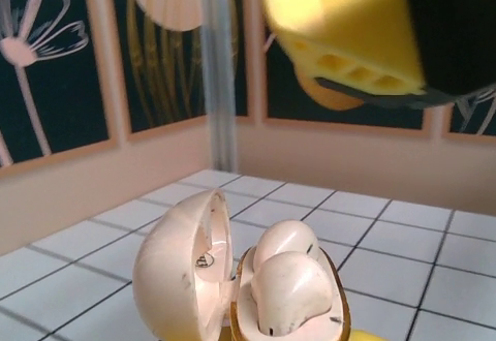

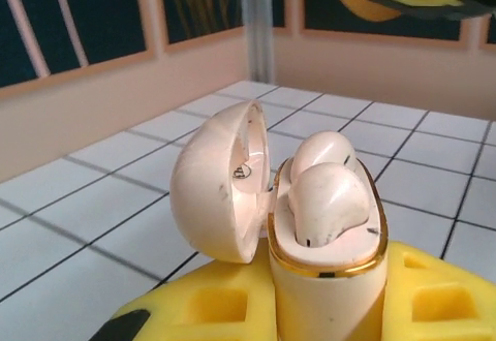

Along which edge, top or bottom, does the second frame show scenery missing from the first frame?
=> bottom
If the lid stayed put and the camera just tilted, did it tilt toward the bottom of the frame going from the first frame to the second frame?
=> yes
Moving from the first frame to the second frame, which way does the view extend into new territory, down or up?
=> down
